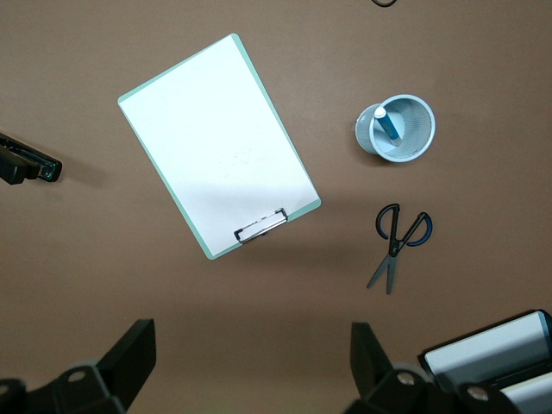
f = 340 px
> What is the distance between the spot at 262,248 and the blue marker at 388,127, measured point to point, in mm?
285 mm.
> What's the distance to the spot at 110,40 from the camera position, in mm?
522 mm.
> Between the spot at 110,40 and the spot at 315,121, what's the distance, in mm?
348 mm.
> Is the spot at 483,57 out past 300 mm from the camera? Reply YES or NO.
YES.
